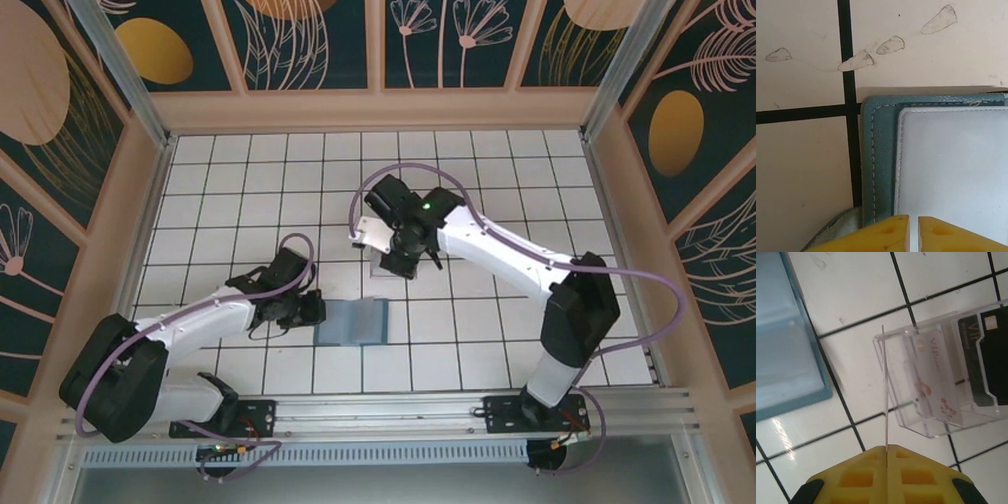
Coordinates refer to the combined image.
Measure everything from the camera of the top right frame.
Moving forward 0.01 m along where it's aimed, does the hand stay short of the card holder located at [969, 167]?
yes

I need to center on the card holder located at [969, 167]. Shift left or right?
right

